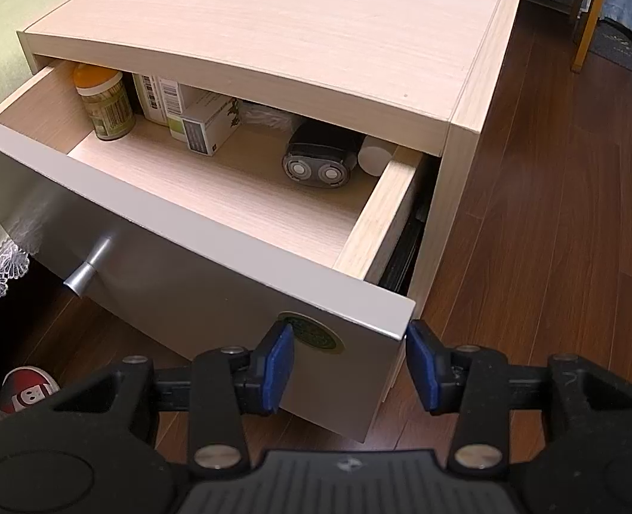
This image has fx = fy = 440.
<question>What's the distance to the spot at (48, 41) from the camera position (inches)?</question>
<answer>11 inches.</answer>
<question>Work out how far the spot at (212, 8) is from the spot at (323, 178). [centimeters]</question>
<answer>15 centimeters.</answer>
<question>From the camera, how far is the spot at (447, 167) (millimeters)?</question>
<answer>210 millimeters.</answer>
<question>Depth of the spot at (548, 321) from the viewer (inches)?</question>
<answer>24 inches.</answer>
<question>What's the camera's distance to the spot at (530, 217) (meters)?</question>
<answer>0.74 meters.</answer>
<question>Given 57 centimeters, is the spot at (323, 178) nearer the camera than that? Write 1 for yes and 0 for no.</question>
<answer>1</answer>
